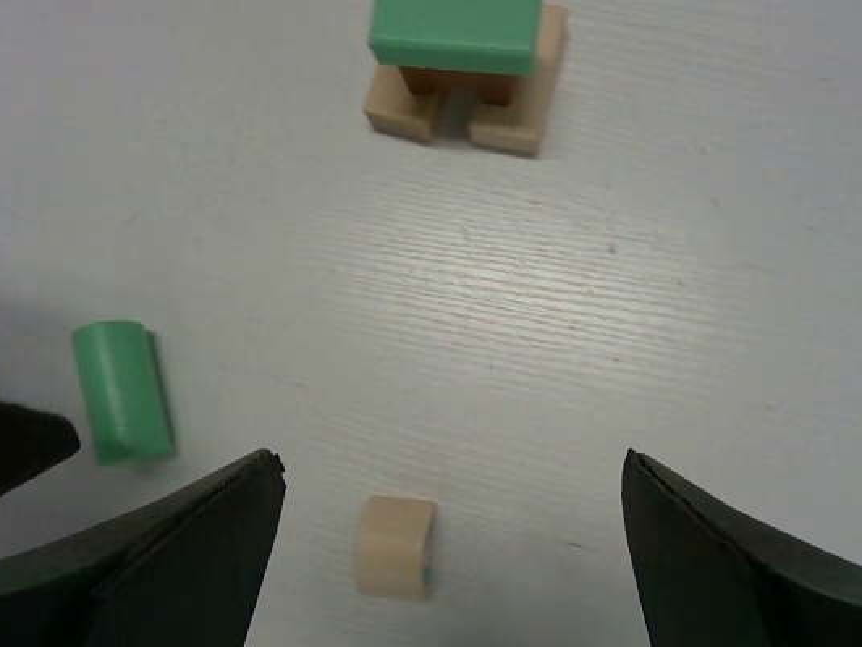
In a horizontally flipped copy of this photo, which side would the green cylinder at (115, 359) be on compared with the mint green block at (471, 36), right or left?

Right

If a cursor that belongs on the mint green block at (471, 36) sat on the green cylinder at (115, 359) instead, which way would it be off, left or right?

Left

